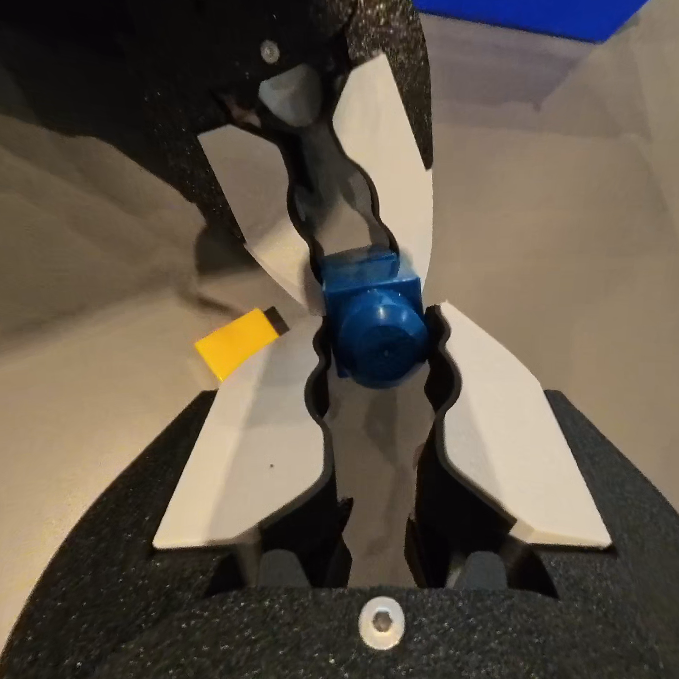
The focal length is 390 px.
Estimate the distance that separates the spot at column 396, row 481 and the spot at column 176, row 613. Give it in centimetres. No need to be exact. 17 cm
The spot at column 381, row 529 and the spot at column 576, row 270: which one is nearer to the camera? the spot at column 381, row 529
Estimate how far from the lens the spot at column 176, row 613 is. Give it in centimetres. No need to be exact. 5 cm
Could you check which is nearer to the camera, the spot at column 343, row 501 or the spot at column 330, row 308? the spot at column 330, row 308
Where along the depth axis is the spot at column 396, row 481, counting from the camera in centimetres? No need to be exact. 21 cm
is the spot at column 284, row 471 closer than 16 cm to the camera yes
